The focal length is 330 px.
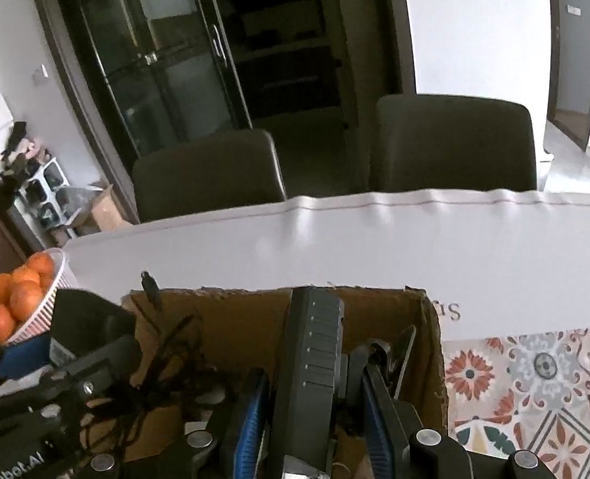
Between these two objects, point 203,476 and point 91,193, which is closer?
point 203,476

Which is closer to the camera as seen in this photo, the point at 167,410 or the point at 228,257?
the point at 167,410

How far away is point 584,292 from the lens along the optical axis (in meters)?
0.304

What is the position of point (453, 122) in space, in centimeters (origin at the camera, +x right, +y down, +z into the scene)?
(33.0, -26.2, 62.1)

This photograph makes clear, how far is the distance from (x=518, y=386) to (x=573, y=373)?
74 millimetres

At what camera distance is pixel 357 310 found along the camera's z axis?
206 millimetres

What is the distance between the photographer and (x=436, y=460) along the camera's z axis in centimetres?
5.8

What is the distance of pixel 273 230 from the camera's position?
1.758ft

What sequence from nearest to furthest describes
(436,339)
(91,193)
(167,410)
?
(436,339) → (167,410) → (91,193)

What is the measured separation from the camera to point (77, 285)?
560 millimetres

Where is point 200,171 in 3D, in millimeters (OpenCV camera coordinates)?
(-193, -143, 653)

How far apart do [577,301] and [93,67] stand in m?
1.945

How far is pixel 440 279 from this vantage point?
381 mm

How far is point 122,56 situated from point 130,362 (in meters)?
1.679

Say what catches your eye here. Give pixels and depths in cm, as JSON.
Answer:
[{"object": "counter", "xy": [575, 378], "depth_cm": 23.1}]

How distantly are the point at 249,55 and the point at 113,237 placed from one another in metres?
2.675

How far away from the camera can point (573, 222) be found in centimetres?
40.3

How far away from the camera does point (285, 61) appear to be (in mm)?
2747
